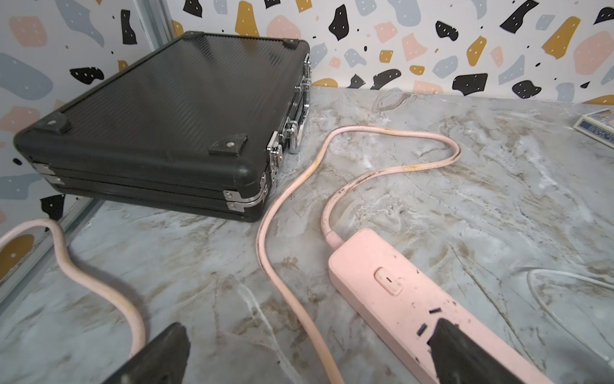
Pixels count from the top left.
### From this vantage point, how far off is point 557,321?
0.153 metres.

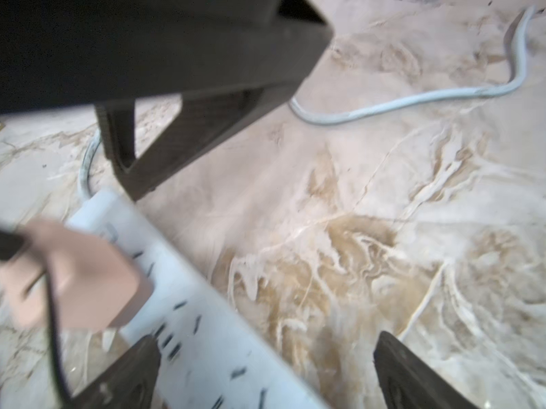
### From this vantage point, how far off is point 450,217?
0.155 metres.

